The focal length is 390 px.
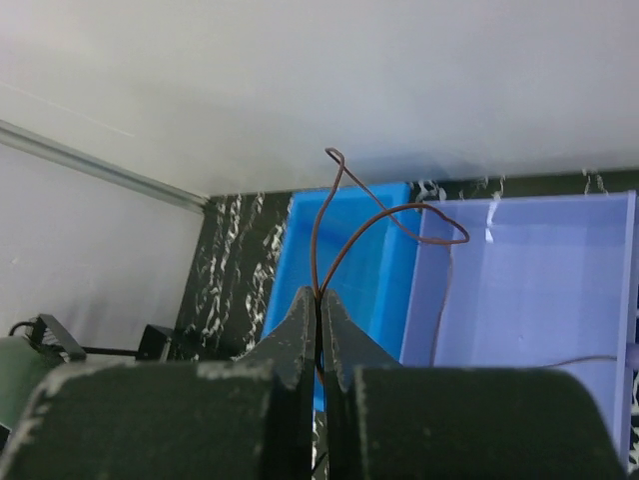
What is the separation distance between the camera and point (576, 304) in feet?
1.106

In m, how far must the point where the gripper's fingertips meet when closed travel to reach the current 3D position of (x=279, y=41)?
0.203

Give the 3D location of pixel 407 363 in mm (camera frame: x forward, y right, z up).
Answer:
(365, 79, -111)

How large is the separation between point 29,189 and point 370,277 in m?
0.585

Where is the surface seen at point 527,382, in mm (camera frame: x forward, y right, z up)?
(33, 17, -12)

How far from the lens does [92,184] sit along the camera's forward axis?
711 mm

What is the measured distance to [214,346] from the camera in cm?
67.3

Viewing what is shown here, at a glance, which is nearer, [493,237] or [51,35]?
[51,35]

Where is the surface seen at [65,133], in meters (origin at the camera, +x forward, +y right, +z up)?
(0.585, -0.390, 0.167)

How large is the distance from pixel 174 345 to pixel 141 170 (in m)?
0.340

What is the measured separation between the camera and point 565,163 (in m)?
0.359

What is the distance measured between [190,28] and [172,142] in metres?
0.272

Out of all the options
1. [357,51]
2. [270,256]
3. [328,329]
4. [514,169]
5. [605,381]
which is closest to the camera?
[328,329]

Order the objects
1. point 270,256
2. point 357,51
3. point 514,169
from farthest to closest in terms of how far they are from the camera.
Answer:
point 270,256 → point 514,169 → point 357,51

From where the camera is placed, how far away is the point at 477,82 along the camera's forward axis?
27.0 centimetres

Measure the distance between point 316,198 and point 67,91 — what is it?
296 millimetres

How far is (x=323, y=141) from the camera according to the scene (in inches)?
16.62

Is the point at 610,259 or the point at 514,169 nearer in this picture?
the point at 610,259

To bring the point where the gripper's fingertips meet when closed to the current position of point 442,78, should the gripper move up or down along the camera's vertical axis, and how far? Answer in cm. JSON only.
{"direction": "up", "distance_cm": 13.6}

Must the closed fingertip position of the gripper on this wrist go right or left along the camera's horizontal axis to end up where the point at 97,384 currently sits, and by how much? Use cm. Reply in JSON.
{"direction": "left", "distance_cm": 1.8}

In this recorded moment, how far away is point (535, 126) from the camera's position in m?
0.309

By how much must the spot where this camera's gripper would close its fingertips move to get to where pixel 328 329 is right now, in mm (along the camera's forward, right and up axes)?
(-49, 3, -2)

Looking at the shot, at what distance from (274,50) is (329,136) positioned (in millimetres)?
134

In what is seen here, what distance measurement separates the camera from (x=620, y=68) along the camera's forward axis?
23.0 cm

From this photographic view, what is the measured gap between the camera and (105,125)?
0.508m

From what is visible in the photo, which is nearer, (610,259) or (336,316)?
(336,316)

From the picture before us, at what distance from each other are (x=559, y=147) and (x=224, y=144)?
1.203 ft
